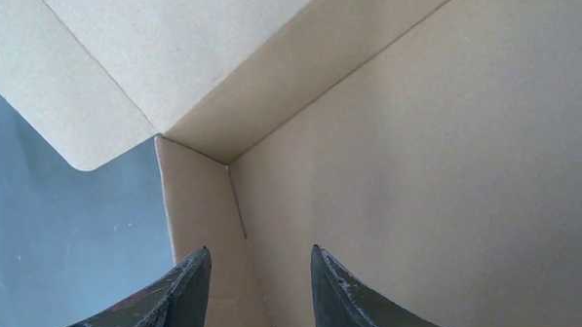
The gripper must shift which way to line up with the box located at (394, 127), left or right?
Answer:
right
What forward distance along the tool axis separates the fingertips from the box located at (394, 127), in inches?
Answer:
4.1
